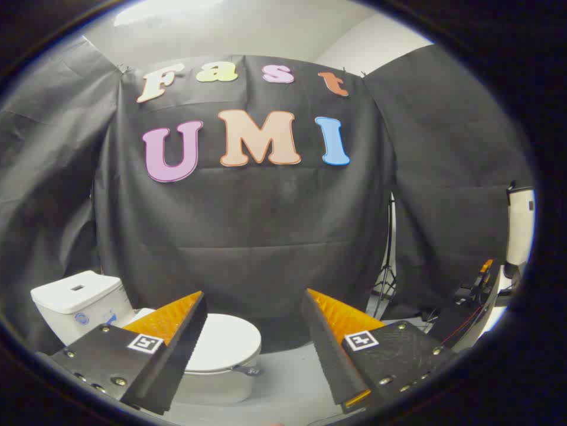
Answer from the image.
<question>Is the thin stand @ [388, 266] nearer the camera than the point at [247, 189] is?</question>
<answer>no</answer>
